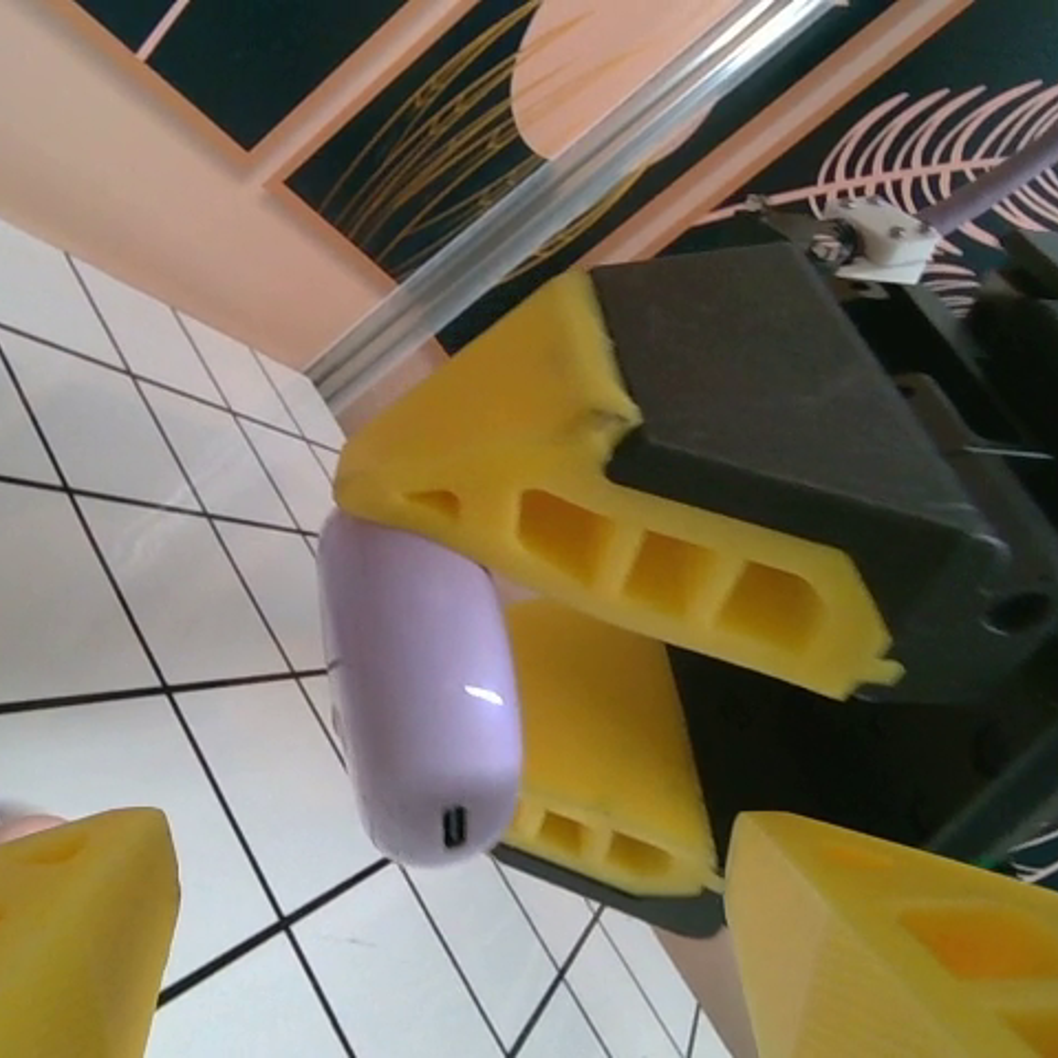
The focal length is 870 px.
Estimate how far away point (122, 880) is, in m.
0.082
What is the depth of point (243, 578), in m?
0.458
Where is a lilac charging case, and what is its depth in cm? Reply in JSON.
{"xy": [415, 629], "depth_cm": 9.7}
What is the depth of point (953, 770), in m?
0.107
